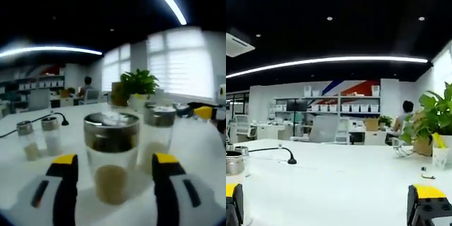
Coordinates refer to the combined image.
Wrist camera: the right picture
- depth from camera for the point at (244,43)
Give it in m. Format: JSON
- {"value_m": 2.47}
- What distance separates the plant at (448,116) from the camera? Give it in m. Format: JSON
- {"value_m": 0.50}
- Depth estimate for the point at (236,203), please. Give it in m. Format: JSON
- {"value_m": 0.07}
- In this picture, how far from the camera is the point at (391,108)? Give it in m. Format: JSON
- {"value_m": 5.02}
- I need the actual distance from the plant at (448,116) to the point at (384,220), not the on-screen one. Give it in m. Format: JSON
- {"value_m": 0.50}
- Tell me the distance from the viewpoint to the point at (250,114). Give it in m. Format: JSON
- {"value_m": 4.81}
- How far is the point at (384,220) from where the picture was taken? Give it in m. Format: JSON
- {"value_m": 0.21}
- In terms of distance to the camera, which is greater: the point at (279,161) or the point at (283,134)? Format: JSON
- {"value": "point at (283,134)"}
